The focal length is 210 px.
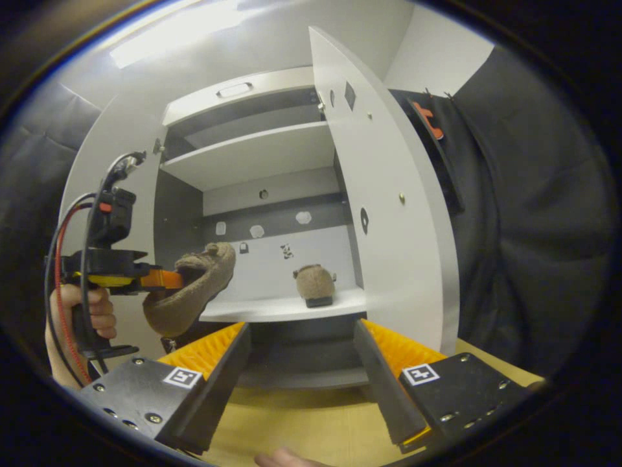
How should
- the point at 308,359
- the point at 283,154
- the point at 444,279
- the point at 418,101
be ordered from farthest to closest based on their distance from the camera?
the point at 418,101, the point at 283,154, the point at 308,359, the point at 444,279

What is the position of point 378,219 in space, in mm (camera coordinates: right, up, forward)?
(79, 19, 236)

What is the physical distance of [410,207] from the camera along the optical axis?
148 mm

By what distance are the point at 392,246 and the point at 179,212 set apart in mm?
625

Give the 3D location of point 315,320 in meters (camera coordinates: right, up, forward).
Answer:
(0.016, -0.317, 0.615)

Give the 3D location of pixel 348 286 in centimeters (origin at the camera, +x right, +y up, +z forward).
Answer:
(11.7, -18.5, 62.0)

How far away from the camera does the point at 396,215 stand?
0.18 m

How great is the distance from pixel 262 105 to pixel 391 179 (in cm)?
58.0

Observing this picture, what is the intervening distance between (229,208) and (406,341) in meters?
0.72

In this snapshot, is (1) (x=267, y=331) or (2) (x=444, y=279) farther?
(1) (x=267, y=331)

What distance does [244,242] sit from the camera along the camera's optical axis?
0.68 metres

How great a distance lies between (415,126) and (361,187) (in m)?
0.86

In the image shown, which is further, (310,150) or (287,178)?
(287,178)

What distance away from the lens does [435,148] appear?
78.4 centimetres

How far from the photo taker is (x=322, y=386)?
0.33m

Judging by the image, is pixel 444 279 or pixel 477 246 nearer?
pixel 444 279

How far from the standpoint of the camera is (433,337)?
11.5 centimetres

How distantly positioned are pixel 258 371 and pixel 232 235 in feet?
1.66

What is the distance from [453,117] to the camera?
79.2 centimetres

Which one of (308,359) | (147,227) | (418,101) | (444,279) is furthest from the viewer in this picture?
(418,101)

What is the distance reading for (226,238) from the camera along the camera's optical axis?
27.21 inches

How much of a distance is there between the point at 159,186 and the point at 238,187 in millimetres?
301

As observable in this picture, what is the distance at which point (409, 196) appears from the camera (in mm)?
145
